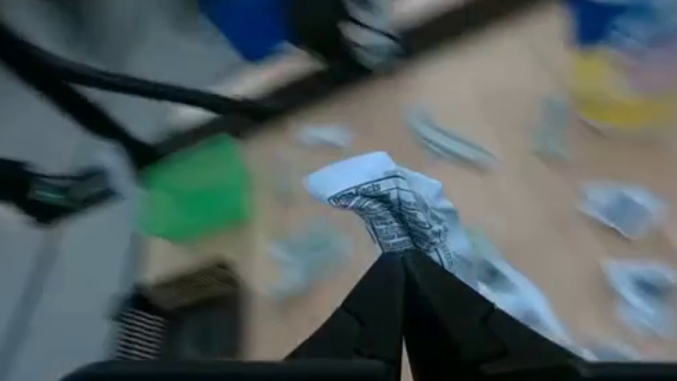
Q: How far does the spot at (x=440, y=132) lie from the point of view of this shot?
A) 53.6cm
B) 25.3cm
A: A) 53.6cm
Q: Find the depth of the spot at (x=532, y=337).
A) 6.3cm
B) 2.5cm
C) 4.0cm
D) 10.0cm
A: A) 6.3cm
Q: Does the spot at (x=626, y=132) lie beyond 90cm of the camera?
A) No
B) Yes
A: A) No
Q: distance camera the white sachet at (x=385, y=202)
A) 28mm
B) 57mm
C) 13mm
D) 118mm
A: D) 118mm
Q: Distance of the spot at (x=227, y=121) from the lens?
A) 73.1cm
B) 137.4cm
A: A) 73.1cm
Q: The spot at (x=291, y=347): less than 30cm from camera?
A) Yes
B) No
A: B) No
